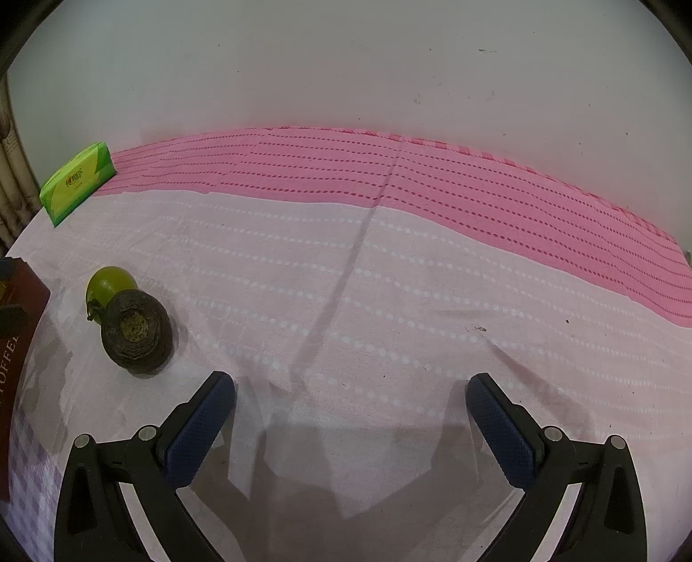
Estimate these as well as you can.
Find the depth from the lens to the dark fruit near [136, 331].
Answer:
103 mm.
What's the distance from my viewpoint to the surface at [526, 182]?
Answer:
222 mm.
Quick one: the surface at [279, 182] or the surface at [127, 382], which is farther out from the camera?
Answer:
The surface at [279, 182].
